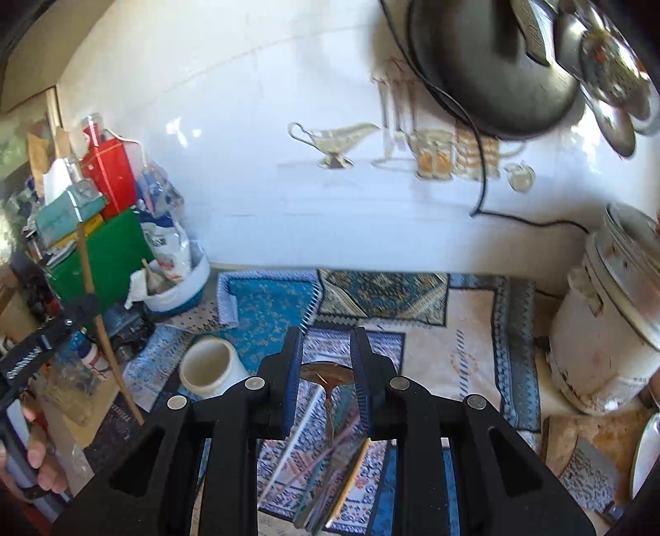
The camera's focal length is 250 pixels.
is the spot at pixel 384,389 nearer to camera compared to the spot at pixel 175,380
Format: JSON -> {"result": true}
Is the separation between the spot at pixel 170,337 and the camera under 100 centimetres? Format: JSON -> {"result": true}
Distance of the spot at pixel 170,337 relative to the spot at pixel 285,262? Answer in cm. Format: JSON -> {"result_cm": 30.7}
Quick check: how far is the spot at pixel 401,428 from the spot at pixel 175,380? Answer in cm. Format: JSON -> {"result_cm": 47.3}
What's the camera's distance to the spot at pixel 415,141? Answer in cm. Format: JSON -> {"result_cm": 29.9}
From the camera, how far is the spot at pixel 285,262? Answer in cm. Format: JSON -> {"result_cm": 52.0}
